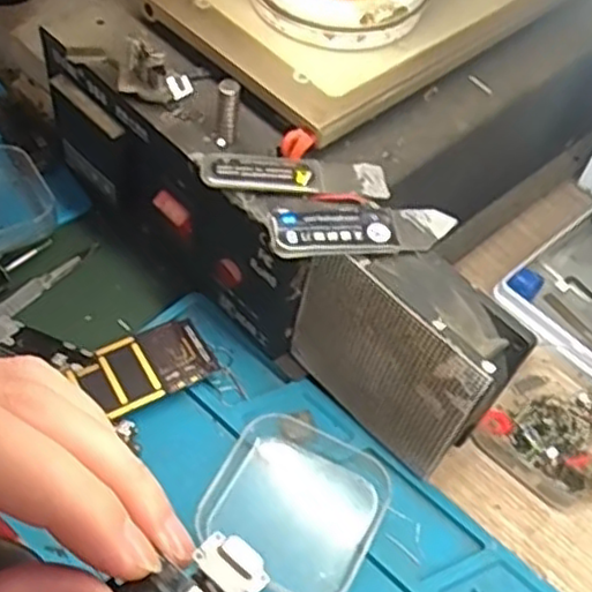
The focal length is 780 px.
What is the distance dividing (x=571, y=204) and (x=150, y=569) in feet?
1.10

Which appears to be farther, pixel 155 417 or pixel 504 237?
pixel 504 237

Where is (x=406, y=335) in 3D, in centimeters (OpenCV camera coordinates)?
(3.9, 1.4, 27.4)

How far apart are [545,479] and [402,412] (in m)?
0.08

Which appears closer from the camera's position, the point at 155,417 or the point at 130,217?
the point at 155,417

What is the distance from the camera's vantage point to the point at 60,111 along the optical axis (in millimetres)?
360

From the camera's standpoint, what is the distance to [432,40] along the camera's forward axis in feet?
1.08

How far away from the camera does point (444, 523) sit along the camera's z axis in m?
0.31

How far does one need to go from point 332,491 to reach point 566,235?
0.634 ft

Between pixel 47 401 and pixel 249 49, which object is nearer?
pixel 47 401

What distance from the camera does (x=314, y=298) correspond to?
12.09 inches

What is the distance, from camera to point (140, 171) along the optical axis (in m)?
0.34

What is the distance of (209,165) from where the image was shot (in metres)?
0.29

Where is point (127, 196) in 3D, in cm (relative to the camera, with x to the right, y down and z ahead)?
(-7.8, -4.6, 35.7)

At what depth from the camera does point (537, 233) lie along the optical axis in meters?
0.42

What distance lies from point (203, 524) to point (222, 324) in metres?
0.10

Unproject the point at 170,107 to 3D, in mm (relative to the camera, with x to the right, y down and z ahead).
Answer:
(-51, -76, 314)

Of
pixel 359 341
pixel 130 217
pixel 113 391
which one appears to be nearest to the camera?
pixel 359 341

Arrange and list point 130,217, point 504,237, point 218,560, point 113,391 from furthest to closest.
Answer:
point 504,237 > point 130,217 > point 113,391 > point 218,560

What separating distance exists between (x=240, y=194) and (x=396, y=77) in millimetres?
81

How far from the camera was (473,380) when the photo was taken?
0.851 ft

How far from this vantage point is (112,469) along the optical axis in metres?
0.17

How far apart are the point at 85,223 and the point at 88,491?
9.66 inches
